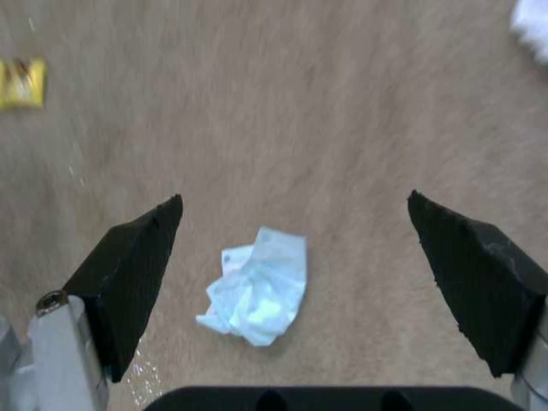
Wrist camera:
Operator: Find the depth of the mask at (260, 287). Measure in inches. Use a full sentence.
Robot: The mask at (260, 287) has a depth from the camera of 11.8 inches.
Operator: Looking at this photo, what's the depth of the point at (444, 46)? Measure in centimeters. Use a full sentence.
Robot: The point at (444, 46) has a depth from the camera of 30.6 centimeters.
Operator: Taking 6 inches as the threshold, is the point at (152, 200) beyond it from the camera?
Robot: yes
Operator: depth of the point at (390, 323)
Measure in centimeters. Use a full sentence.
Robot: The point at (390, 323) sits 28.7 centimeters from the camera.
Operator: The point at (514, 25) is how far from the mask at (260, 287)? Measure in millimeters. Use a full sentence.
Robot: The mask at (260, 287) and the point at (514, 25) sit about 338 millimeters from each other.
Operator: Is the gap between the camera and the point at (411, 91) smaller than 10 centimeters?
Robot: no
